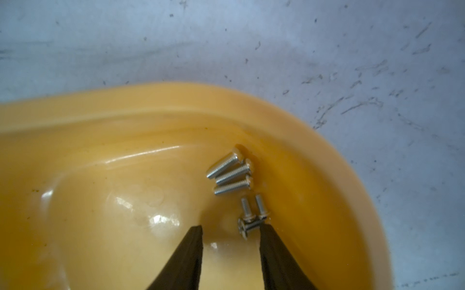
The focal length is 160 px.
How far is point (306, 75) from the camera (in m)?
0.099
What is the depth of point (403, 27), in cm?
9.8
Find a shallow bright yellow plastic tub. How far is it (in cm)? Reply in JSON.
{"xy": [107, 156], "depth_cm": 9.4}
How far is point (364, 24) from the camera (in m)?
0.097
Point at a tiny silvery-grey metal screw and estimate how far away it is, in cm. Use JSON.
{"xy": [235, 157], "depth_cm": 9.5}
